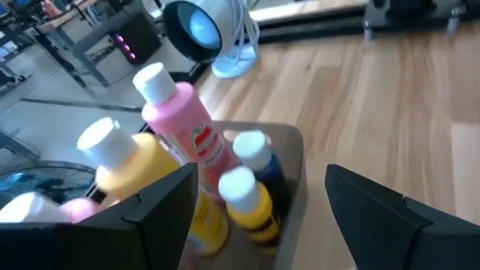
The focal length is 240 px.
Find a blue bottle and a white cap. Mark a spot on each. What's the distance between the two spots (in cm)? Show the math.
Blue bottle: pixel (256, 154), depth ≈ 18.6 cm
White cap: pixel (154, 82), depth ≈ 18.6 cm
Gap in the image plane ≈ 9.5 cm
Depth gap = 18.6 − 18.6 = 0.0 cm
Total distance = √(gap in the image plane² + depth gap²) = √(9.5² + 0.0²) = 9.5 cm
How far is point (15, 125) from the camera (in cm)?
340.6
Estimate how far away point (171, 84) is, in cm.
19.6
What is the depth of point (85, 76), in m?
3.335
